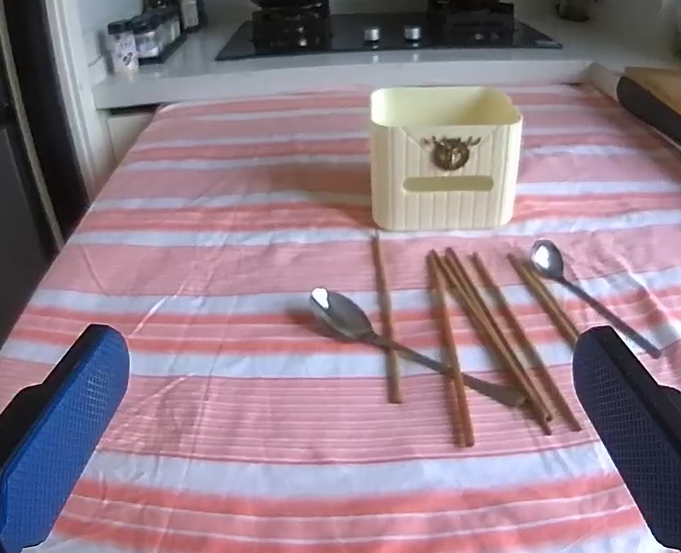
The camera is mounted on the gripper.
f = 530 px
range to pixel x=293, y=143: 76.4 centimeters
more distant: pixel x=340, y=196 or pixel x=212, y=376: Pixel x=340, y=196
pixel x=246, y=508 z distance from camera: 31.8 centimeters
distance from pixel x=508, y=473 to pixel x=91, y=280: 43.5 centimeters
